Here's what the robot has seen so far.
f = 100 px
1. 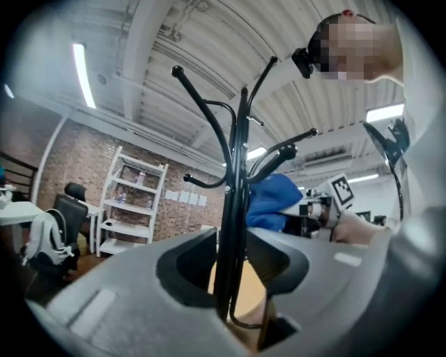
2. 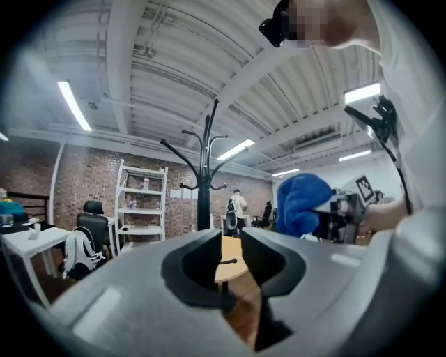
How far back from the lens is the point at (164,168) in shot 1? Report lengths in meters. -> The point at (164,168) in shot 1 has a depth from the camera of 1.8 m.
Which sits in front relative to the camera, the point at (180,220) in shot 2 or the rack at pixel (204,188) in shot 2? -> Weighing the point at (180,220) in shot 2 against the rack at pixel (204,188) in shot 2 for camera distance, the nearer is the rack at pixel (204,188) in shot 2.
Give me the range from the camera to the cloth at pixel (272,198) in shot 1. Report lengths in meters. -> The distance between the lens and the cloth at pixel (272,198) in shot 1 is 0.2 m.
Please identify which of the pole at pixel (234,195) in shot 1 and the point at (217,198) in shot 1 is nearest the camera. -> Of the point at (217,198) in shot 1 and the pole at pixel (234,195) in shot 1, the one nearer the lens is the pole at pixel (234,195) in shot 1.
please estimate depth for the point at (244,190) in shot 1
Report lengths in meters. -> From where the picture was taken, the point at (244,190) in shot 1 is about 0.2 m away.
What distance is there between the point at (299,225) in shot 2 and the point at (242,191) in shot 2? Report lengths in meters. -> Taking depth into account, the point at (299,225) in shot 2 and the point at (242,191) in shot 2 are 4.1 m apart.
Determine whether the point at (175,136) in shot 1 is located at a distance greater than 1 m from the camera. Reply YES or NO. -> YES
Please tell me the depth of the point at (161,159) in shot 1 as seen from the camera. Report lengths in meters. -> The point at (161,159) in shot 1 lies at roughly 2.3 m from the camera.
